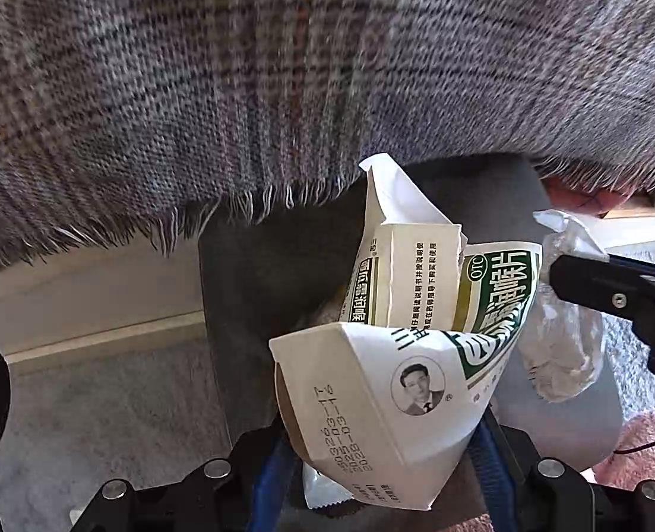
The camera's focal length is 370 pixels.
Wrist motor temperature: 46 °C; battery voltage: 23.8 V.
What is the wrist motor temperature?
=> The wrist motor temperature is 46 °C.
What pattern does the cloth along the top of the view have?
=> It has a plaid pattern in greys and browns.
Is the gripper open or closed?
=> Partly open, around a carton
Going by depth from the camera, is the spot at 243,279 the nearer one relative to the crumpled white-and-green medicine carton at 385,388? True or false?
=> False.
Where along the depth axis is the spot at 142,390, counting from the camera?
=> Approx. 35.8 cm.
Can you estimate how far the spot at 549,485 is from the spot at 440,181?
=> Approx. 15.9 cm.
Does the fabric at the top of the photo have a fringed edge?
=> Yes, its lower edge is fringed.
Estimate the distance that separates the spot at 243,279 and the crumpled white-and-green medicine carton at 385,388.
=> Approx. 11.3 cm.
